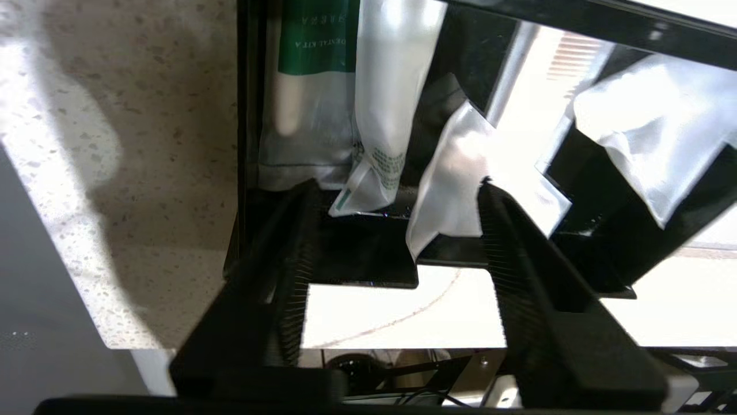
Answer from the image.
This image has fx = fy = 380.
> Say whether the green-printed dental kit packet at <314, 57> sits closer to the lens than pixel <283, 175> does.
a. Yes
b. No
a
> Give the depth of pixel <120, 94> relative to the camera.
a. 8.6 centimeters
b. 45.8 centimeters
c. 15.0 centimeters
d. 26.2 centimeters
c
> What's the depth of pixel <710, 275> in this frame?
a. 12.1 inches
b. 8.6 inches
a
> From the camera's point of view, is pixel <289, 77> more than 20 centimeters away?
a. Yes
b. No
b
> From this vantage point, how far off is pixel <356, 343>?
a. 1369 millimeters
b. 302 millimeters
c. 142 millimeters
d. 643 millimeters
b
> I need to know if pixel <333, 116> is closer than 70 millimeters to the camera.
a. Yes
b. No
b
